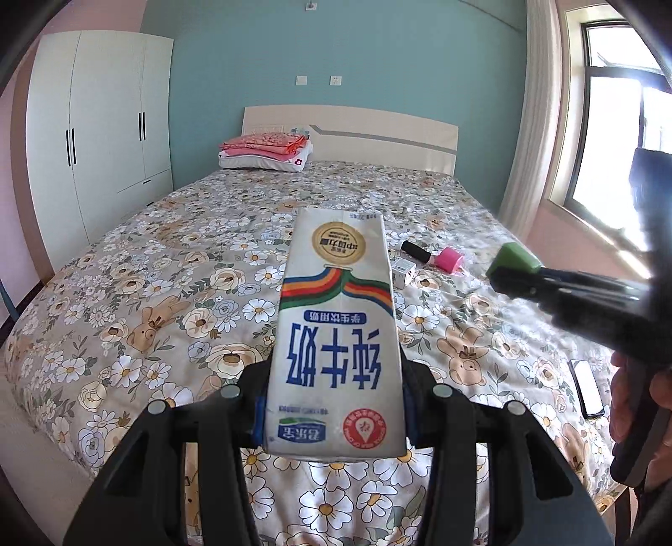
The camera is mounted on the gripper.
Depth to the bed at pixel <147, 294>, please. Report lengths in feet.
1.6
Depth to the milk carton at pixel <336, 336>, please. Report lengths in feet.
0.3
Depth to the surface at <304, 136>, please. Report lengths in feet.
5.5
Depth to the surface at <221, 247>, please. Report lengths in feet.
2.2
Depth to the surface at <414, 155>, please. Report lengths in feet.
6.0
